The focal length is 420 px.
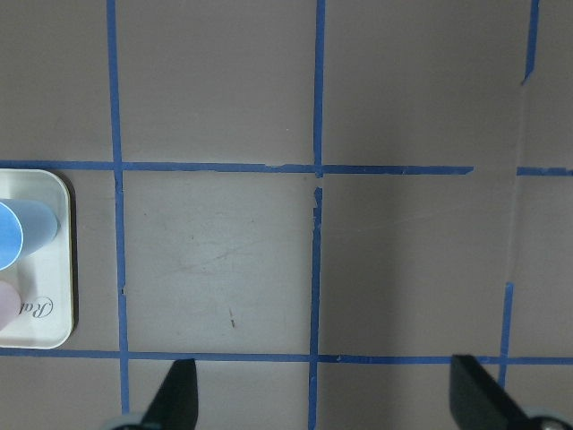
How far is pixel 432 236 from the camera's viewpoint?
508 millimetres

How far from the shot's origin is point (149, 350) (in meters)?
0.528

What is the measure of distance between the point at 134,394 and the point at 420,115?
1.640 ft

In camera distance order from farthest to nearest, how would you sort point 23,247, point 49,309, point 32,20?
point 49,309 → point 32,20 → point 23,247

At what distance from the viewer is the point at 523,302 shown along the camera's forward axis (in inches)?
20.42

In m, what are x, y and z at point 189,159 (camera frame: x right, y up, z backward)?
(-0.119, 0.069, -0.496)

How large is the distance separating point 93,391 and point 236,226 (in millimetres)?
288

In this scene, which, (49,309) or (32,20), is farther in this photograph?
(49,309)

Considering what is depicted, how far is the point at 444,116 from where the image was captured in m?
0.489

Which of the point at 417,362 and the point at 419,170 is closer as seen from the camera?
the point at 419,170

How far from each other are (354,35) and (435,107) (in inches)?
4.96

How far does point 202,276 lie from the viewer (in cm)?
51.5

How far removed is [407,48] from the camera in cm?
47.8

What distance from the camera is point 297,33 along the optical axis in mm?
477

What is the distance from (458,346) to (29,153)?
22.76 inches

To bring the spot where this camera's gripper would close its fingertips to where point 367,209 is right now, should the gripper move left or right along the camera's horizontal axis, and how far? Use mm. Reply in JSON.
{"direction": "right", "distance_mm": 83}

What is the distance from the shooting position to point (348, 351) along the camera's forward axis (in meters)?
0.527

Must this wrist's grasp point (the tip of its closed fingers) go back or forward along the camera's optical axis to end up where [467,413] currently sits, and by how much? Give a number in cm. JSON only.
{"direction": "back", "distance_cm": 2.9}

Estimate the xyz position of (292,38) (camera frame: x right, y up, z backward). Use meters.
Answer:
(0.004, 0.204, -0.477)

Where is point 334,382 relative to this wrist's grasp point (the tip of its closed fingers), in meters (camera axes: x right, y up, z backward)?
(0.046, -0.155, -0.373)

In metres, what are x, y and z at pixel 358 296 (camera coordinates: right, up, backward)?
(0.087, -0.100, -0.518)

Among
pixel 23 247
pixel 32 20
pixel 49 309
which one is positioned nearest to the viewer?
pixel 23 247

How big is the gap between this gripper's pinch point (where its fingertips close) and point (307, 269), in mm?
353

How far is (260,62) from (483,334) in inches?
17.05

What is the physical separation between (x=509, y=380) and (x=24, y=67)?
2.323 feet

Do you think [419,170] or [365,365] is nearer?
[419,170]

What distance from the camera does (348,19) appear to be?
474 millimetres
